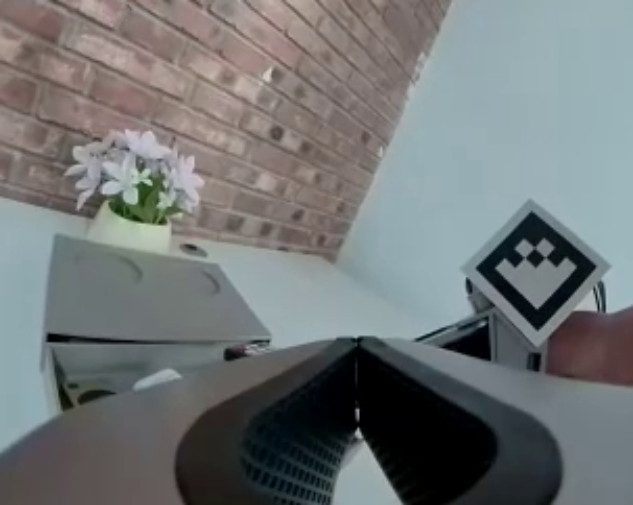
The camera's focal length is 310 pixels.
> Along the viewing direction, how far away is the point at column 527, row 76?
about 73.9 centimeters
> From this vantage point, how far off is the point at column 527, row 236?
about 16.5 centimeters
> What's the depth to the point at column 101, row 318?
about 27.8 centimeters
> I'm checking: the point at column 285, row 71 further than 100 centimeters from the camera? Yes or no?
no
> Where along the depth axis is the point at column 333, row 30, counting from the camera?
about 65.2 centimeters
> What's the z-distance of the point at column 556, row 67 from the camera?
about 68.4 centimeters
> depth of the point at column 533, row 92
about 73.4 centimeters
